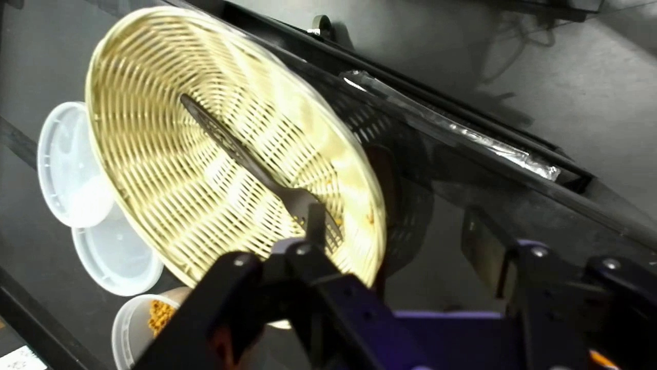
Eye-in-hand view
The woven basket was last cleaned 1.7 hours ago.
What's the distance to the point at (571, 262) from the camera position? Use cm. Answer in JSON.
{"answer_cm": 21.1}

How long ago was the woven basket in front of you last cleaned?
It was last cleaned 1.7 hours ago.

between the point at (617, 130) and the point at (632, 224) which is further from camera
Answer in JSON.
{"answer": "point at (617, 130)"}

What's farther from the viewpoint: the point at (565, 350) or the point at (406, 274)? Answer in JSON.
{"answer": "point at (406, 274)"}

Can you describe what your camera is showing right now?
A pale woven basket holding a dark utensil sits on a dark surface, with translucent plastic lids and a cup of orange-brown bits beside it, and parts of a black gripper in the foreground.

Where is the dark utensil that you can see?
It is lying inside the woven basket.

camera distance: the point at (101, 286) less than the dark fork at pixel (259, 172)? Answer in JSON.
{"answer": false}

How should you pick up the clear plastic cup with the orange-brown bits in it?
Grip it gently and keep it upright so the bits inside don't spill.

